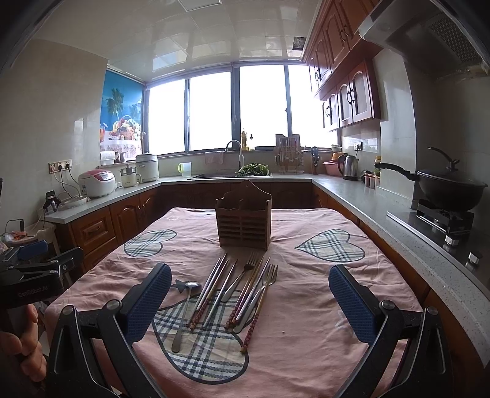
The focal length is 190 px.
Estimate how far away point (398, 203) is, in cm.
71.6
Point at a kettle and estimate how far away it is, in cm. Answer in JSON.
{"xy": [349, 162], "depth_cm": 146.3}
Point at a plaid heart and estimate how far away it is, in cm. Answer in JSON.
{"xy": [330, 245], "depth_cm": 50.1}
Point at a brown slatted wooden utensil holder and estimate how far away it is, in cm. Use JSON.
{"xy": [244, 210], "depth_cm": 49.4}
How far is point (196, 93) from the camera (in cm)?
211.8
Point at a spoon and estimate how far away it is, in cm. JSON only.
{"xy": [176, 346], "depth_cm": 21.2}
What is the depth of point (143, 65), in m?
1.510
